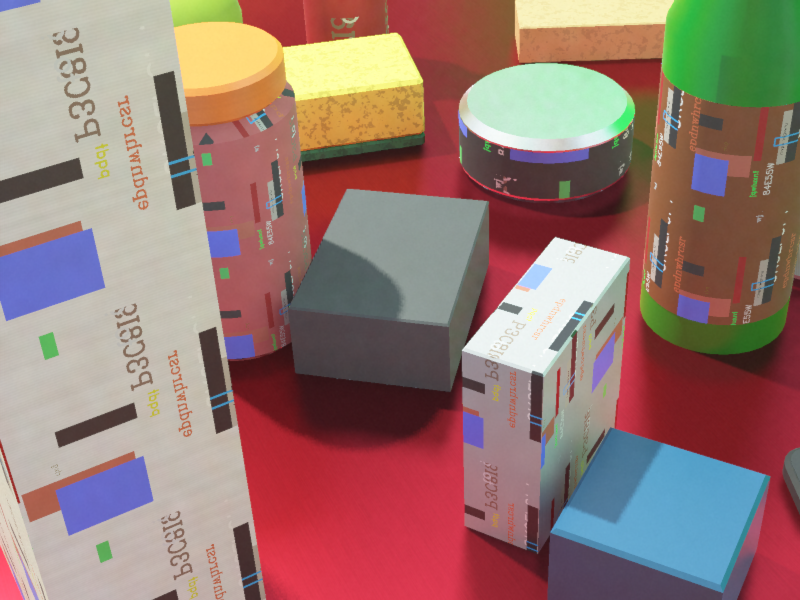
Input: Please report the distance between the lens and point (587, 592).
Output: 0.394 meters
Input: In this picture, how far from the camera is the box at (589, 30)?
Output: 0.705 meters
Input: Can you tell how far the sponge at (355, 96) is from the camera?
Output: 0.623 meters
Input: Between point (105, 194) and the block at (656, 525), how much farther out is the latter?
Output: 0.146 meters
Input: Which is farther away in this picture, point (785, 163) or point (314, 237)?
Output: point (314, 237)
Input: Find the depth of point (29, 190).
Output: 0.231 meters
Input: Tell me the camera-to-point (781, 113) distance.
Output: 0.441 meters
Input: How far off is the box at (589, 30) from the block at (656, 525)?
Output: 0.389 meters
